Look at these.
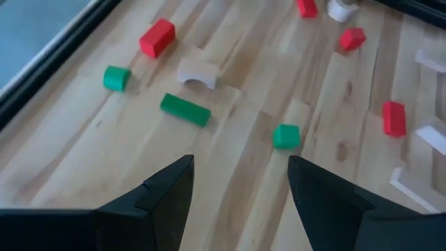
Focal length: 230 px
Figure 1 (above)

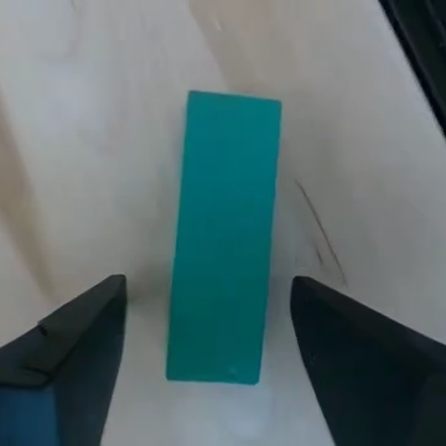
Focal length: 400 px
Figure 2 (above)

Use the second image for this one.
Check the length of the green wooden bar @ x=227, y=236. 7.2 cm
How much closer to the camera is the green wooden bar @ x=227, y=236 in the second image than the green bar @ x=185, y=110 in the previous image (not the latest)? 24.7 cm
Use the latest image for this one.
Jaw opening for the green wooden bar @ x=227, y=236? 2.4 cm
